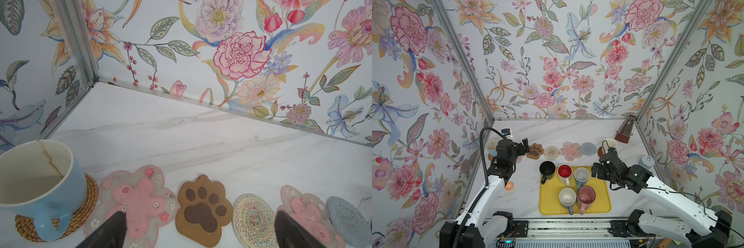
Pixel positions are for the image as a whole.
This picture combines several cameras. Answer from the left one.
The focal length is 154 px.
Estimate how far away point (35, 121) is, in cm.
35.9
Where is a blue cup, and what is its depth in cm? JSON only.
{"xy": [31, 175], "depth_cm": 22.5}
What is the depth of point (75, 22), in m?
0.380
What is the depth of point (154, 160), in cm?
35.4
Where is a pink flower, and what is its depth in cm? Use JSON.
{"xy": [137, 208], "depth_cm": 28.5}
